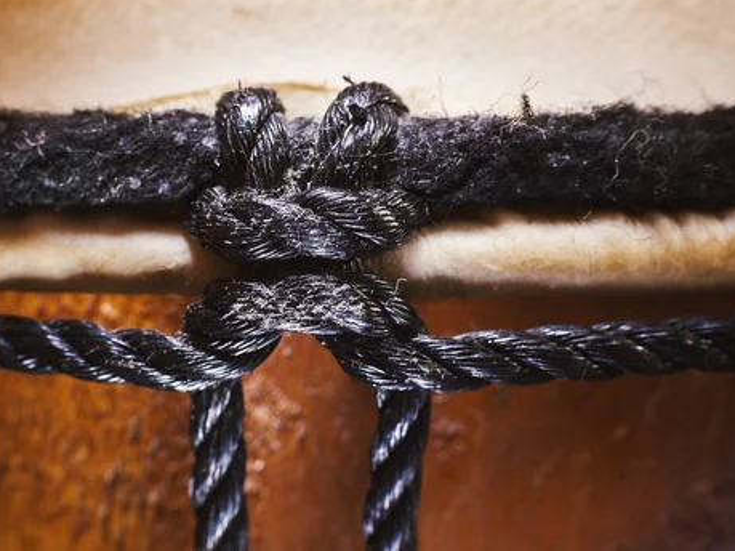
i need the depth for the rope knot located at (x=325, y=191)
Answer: 7.0 centimeters
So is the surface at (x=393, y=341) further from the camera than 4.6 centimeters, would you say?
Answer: yes
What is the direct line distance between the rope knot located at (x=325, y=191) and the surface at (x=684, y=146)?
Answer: 3.2 centimeters
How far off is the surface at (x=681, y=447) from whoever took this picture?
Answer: 8.0 centimeters
